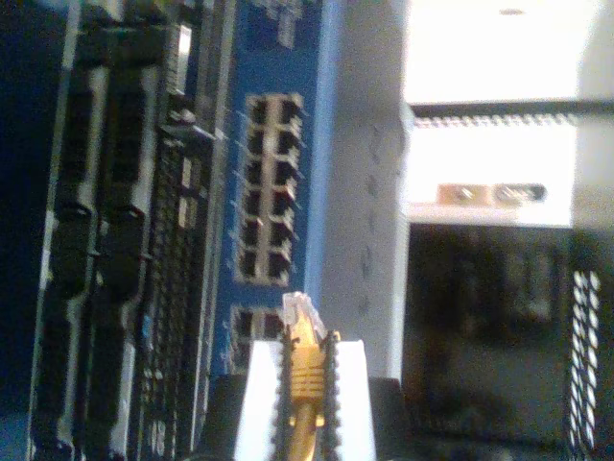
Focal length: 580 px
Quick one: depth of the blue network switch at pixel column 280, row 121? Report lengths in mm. 260 millimetres
